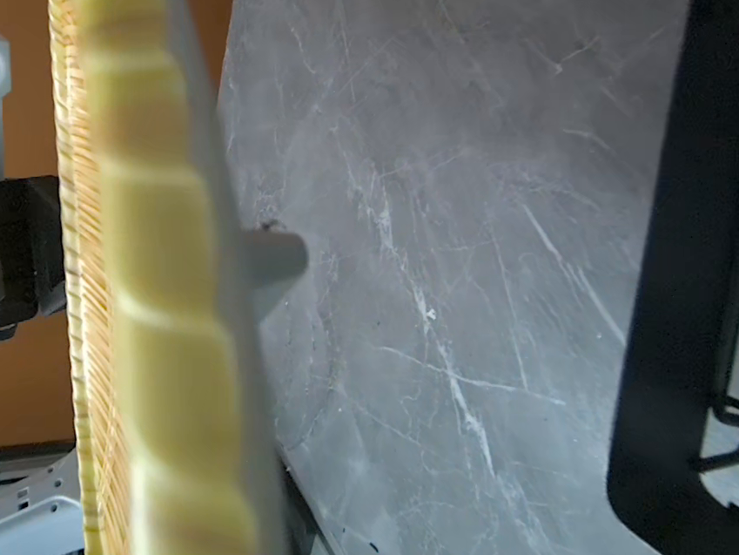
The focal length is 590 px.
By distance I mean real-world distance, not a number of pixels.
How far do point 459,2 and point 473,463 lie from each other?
0.818ft

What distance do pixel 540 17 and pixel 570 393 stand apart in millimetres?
173

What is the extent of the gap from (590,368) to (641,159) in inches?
3.61

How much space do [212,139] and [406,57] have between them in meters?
0.354

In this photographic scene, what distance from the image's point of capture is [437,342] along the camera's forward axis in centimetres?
38.9

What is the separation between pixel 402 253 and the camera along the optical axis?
0.409m

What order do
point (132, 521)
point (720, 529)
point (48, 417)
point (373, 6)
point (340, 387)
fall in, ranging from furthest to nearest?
1. point (48, 417)
2. point (340, 387)
3. point (373, 6)
4. point (720, 529)
5. point (132, 521)

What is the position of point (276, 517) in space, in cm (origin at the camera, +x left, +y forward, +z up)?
(1.0, 6.5, -2.3)

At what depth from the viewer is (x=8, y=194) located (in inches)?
10.04

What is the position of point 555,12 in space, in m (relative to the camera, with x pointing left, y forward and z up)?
(-0.090, 0.309, 0.125)

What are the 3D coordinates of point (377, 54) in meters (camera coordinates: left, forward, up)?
(-0.005, 0.419, 0.150)

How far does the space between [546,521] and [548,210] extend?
0.142 m

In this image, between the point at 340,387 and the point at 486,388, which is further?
the point at 340,387

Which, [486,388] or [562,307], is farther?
[486,388]

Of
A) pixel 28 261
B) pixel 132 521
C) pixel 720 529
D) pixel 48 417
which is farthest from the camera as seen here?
pixel 48 417

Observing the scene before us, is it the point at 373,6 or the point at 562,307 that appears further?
the point at 373,6

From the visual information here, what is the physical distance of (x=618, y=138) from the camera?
0.957 ft

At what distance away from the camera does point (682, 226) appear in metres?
0.210

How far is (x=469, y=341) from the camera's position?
0.369m

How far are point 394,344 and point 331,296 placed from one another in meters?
0.079

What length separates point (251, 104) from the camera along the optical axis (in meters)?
0.582

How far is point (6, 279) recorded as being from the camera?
25.8 centimetres

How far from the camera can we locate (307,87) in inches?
19.38
